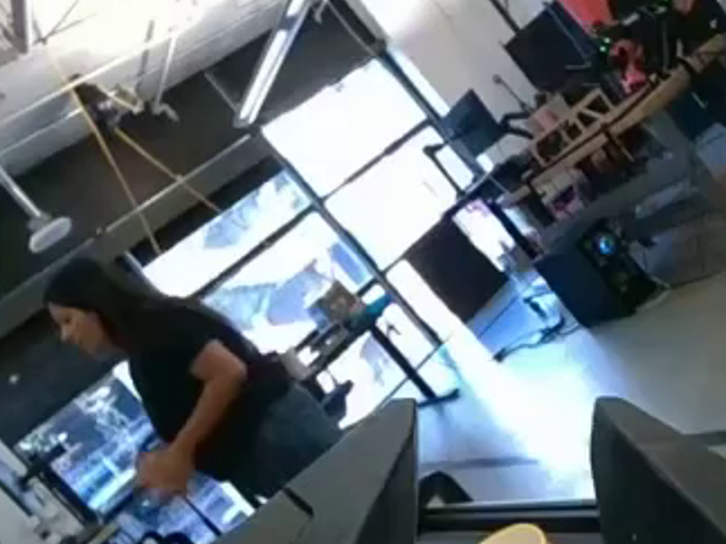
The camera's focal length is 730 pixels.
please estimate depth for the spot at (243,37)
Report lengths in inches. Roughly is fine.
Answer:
180 inches.
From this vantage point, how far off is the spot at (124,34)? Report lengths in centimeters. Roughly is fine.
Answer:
391 centimeters.
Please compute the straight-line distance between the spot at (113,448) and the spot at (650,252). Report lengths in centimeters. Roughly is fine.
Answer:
295 centimeters.
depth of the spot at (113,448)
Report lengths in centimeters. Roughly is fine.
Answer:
398 centimeters.
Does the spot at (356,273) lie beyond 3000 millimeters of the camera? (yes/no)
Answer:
Yes.
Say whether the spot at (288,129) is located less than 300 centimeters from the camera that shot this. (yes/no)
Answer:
No.
